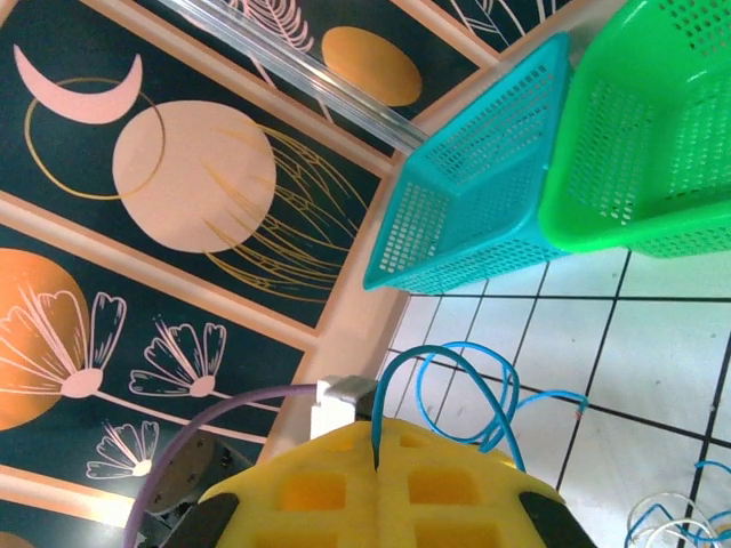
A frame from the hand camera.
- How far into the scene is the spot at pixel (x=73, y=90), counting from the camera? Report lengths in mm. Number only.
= 673
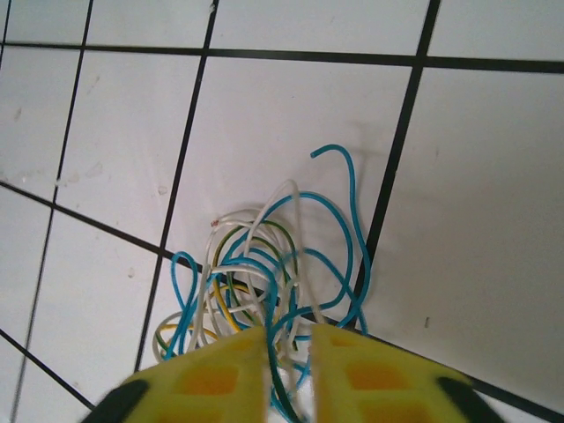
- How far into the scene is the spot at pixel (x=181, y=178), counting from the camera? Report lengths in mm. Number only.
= 170
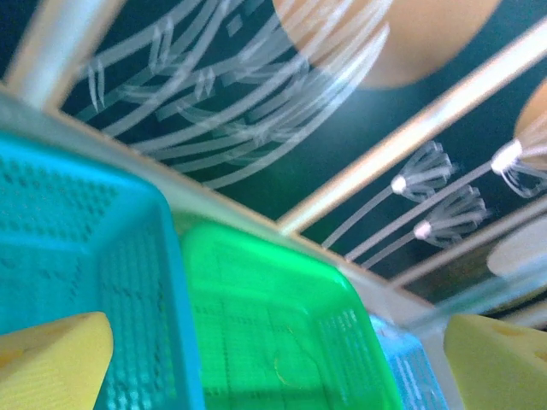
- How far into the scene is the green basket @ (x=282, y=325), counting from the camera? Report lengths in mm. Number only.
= 549
